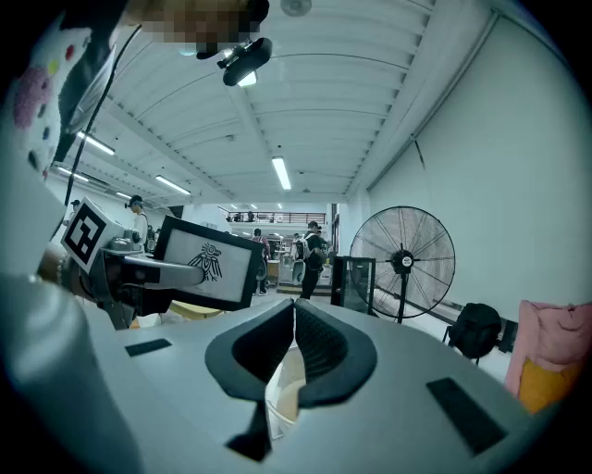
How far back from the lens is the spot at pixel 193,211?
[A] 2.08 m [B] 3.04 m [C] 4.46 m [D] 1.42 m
[C]
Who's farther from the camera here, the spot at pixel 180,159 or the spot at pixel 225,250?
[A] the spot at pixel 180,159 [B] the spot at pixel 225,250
[A]
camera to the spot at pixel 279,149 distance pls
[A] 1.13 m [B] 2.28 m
[B]
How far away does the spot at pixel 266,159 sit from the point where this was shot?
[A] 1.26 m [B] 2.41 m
[B]
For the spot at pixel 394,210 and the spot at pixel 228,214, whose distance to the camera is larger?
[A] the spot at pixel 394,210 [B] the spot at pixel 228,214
[B]
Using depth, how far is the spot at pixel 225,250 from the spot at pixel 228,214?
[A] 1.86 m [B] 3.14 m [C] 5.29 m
[C]
